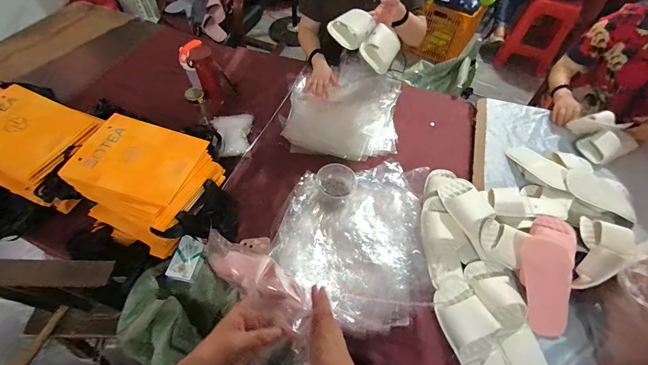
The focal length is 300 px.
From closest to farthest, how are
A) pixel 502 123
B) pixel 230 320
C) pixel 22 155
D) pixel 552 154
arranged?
pixel 230 320, pixel 22 155, pixel 552 154, pixel 502 123

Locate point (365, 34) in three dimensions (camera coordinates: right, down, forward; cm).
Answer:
(12.1, -42.9, 87.3)

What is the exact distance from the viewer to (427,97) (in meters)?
1.130

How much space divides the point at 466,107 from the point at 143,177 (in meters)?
1.074

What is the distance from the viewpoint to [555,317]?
26.75 inches

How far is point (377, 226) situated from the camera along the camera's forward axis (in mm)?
798

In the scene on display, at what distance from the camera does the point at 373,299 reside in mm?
687

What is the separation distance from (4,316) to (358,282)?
1396 millimetres

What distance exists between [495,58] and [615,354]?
6.516ft

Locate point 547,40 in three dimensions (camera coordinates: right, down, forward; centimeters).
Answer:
(140.0, -89.2, 188.1)

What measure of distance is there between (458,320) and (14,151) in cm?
115.3

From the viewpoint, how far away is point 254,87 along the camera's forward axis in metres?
1.105

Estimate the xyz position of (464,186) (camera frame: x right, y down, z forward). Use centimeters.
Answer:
(38.6, 1.2, 82.6)

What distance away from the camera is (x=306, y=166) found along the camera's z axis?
961 mm

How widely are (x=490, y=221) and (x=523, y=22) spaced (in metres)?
1.831

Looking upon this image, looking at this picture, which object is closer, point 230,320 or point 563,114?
point 230,320

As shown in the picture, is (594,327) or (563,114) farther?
(563,114)

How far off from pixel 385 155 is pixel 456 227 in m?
0.306

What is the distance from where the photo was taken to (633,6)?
96.2cm

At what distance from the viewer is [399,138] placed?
1022 mm

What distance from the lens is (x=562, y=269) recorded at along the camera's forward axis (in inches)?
26.40

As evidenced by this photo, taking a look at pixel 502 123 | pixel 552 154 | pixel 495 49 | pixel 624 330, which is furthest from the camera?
pixel 495 49
